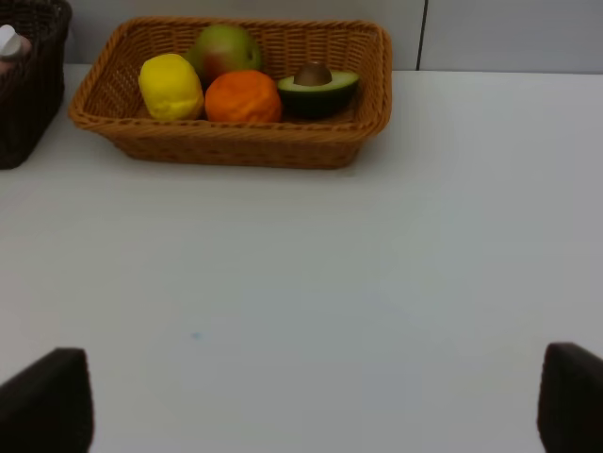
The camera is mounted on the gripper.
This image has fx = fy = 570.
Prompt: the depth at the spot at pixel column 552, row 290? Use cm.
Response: 45.5 cm

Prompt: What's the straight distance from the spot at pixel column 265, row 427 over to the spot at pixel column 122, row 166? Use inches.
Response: 12.4 in

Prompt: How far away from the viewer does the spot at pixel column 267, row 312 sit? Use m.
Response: 0.451 m

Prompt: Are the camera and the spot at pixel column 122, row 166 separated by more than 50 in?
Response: nope

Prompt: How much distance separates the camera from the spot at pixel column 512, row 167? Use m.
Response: 0.555 m

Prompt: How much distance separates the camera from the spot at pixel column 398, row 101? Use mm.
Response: 636 mm

